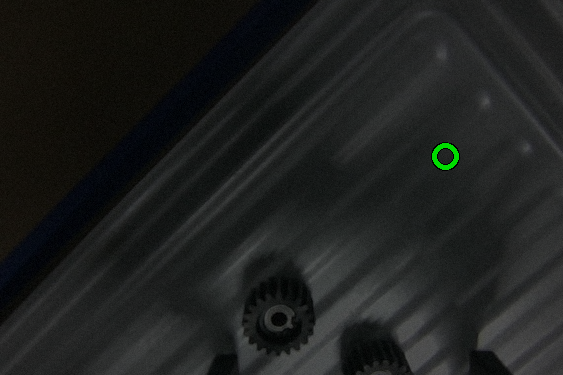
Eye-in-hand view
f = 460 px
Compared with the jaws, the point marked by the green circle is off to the right.
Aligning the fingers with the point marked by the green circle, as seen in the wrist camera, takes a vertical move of 2.9 inches up.
